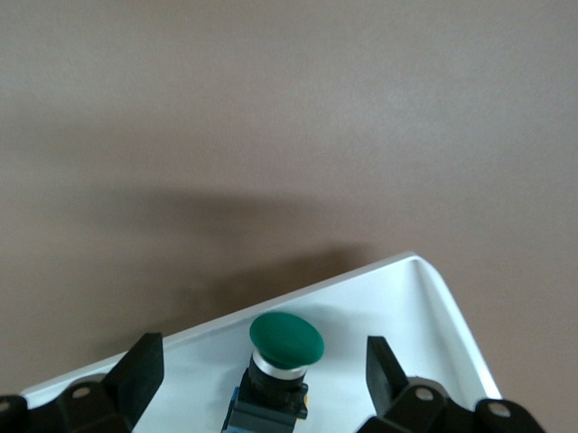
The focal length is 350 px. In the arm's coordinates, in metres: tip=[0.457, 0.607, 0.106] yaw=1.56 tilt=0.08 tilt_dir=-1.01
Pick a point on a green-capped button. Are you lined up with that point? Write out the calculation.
Green-capped button: at (286, 341)
Going straight down, the gripper lands at: (272, 324)
Offset right in the image ≈ 0.008 m
Offset up in the image ≈ -0.007 m
Image right, in the arm's axes = (cos(yaw), sin(yaw)) = (cos(1.56), sin(1.56)) = (0.011, 1.000)
Image up, in the arm's axes = (-sin(yaw), cos(yaw)) = (-1.000, 0.011)
Move = offset right * image right + offset up * image up = 0.008 * (0.011, 1.000) + (-0.007) * (-1.000, 0.011) = (0.007, 0.008) m
Goal = tip + move = (0.457, 0.607) + (0.007, 0.008) = (0.464, 0.615) m
Length of the move = sqrt(0.007^2 + 0.008^2) = 0.011 m
Lined up (within 0.02 m)? 0.011 < 0.02, so yes
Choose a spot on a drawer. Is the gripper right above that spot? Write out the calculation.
Drawer: at (424, 311)
Going straight down, the gripper lands at: (272, 324)
Offset right in the image ≈ 0.083 m
Offset up in the image ≈ 0.002 m
Image right, in the arm's axes = (cos(yaw), sin(yaw)) = (cos(1.56), sin(1.56)) = (0.011, 1.000)
Image up, in the arm's axes = (-sin(yaw), cos(yaw)) = (-1.000, 0.011)
Move = offset right * image right + offset up * image up = 0.083 * (0.011, 1.000) + 0.002 * (-1.000, 0.011) = (-0.001, 0.083) m
Goal = tip + move = (0.457, 0.607) + (-0.001, 0.083) = (0.456, 0.690) m
Length of the move = sqrt((-0.001)^2 + 0.083^2) = 0.083 m
Lined up (within 0.02 m)? 0.083 >= 0.02, so no
